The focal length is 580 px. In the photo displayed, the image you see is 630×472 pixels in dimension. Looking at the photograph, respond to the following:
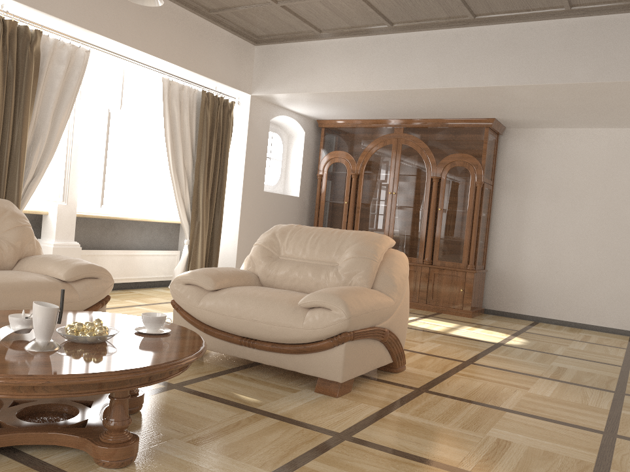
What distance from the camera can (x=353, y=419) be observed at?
2.77m

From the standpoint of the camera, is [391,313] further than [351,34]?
No

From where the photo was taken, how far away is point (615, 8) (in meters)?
4.66

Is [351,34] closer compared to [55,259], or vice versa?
[55,259]

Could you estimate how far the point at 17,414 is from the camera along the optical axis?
7.38ft

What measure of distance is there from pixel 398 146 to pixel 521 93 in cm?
205

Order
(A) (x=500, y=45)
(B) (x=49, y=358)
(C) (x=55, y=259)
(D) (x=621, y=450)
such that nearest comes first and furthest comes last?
(B) (x=49, y=358)
(D) (x=621, y=450)
(C) (x=55, y=259)
(A) (x=500, y=45)

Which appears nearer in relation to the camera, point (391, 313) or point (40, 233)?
point (391, 313)

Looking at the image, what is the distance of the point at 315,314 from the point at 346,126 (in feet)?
15.7

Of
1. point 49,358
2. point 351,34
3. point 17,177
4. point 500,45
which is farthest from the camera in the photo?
point 351,34

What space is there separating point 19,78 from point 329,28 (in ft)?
9.68

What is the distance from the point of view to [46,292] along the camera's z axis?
3.24 metres

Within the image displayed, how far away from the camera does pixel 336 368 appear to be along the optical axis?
10.2 feet

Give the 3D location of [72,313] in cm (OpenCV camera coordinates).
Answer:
(-114, 36, 274)

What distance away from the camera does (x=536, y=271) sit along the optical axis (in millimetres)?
6870

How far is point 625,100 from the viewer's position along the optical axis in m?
5.28

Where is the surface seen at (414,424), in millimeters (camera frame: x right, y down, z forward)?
(476, 908, 2774)

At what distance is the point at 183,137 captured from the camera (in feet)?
19.7

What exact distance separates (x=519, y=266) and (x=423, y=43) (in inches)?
118

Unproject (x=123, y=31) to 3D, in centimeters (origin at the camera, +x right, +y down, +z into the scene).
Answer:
(-164, -176, 500)

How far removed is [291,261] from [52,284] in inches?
57.9

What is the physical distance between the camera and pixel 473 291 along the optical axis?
666 centimetres

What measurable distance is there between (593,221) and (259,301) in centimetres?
477
